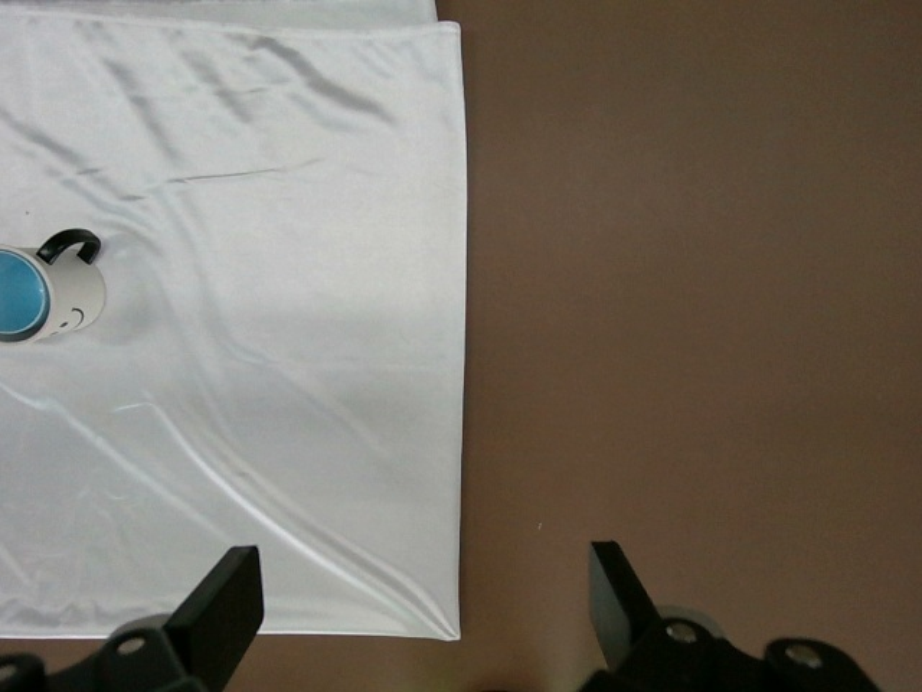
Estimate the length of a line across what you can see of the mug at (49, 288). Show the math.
True span ~ 8.4 cm
Opposite edges: (44, 244), (55, 333)
Apparent span = sqrt((55 - 44)**2 + (333 - 244)**2) = 90 px
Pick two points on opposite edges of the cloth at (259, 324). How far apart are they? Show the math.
True span ~ 40.1 cm
Opposite edges: (47, 323), (463, 325)
Apparent span = sqrt((463 - 47)**2 + (325 - 323)**2) = 416 px
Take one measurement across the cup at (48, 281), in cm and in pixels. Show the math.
True span ~ 8.5 cm
Opposite edges: (45, 243), (54, 333)
Apparent span = sqrt((54 - 45)**2 + (333 - 243)**2) = 90 px
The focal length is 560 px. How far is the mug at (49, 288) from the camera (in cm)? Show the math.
Depth = focal length * true span / apparent span = 560 * 8.4 / 90 = 52.3 cm
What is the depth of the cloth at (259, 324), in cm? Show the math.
Depth = focal length * true span / apparent span = 560 * 40.1 / 416 = 54.0 cm
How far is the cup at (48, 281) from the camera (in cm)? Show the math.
Depth = focal length * true span / apparent span = 560 * 8.5 / 90 = 52.9 cm
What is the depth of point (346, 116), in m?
0.559
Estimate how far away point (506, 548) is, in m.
0.652
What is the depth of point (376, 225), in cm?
58.0
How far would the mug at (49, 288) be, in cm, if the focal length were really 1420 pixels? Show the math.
Depth = focal length * true span / apparent span = 1420 * 8.4 / 90 = 132.5 cm
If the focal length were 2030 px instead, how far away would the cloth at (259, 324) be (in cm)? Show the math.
Depth = focal length * true span / apparent span = 2030 * 40.1 / 416 = 195.7 cm
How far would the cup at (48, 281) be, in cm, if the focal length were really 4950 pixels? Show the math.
Depth = focal length * true span / apparent span = 4950 * 8.5 / 90 = 467.5 cm
